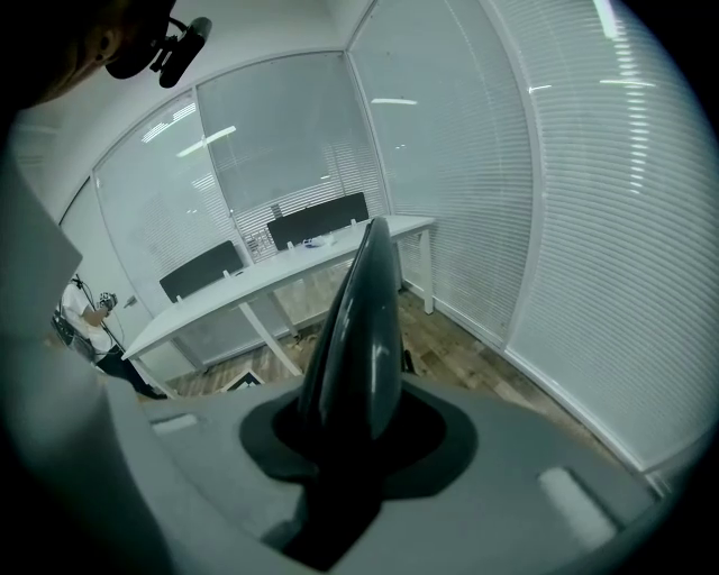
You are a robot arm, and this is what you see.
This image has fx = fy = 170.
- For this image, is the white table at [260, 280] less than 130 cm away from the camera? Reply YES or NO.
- YES.
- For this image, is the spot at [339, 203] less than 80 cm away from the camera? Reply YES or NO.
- NO.
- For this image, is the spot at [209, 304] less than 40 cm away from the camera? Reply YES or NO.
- NO.
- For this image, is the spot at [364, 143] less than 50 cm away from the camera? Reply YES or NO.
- NO.
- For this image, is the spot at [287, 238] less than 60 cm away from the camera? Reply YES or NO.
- NO.
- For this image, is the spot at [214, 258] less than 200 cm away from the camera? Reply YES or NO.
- YES.
